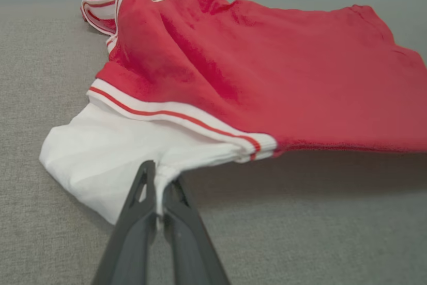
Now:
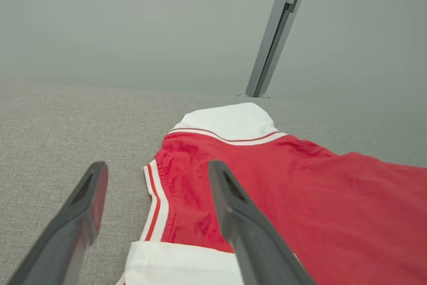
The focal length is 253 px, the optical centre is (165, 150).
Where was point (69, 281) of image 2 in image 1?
on the gripper
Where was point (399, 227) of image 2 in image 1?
[346, 101]
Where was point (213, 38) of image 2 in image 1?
out of view
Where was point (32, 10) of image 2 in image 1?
out of view
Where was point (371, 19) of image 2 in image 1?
out of view
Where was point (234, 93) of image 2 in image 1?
hidden
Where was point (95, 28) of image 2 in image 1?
out of view
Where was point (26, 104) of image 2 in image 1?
out of view
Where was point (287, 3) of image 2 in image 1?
out of view
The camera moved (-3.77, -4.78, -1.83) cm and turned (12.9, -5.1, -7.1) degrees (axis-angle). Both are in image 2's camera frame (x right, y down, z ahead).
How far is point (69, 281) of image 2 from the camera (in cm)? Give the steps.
Match in image 1: it moves with the camera, so can't triangulate
Depth by eye ~ 6.7 cm
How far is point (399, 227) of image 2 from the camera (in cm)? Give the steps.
Match in image 1: (346, 101)
Lens distortion: too large to triangulate
Depth by eye ~ 23.6 cm
